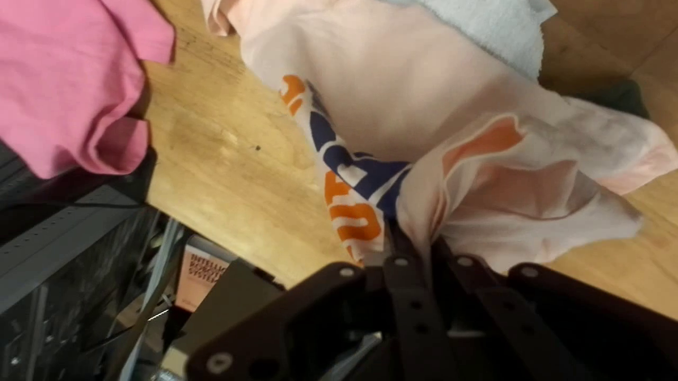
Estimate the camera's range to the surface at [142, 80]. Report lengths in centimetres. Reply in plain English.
The camera is 37.4 cm from the surface at [142, 80].
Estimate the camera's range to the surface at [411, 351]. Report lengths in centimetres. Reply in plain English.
The camera is 8.0 cm from the surface at [411, 351].
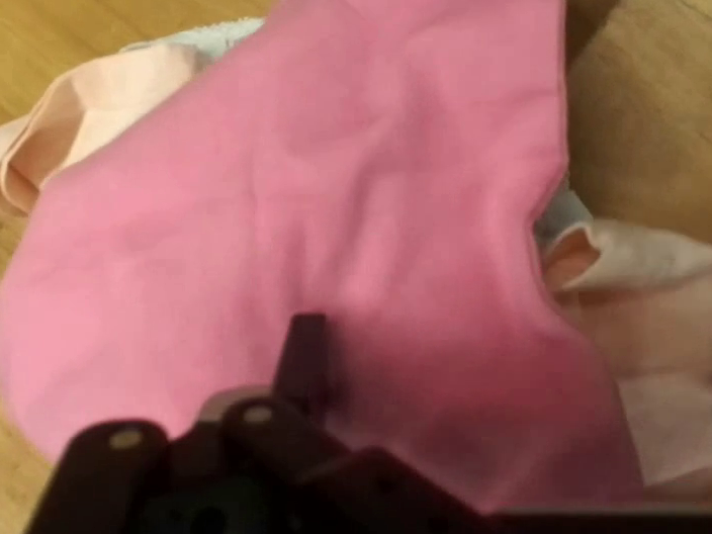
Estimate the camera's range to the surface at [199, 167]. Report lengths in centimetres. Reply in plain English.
The camera is 17.5 cm from the surface at [199, 167].
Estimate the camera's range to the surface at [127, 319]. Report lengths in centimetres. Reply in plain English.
The camera is 17.6 cm from the surface at [127, 319].
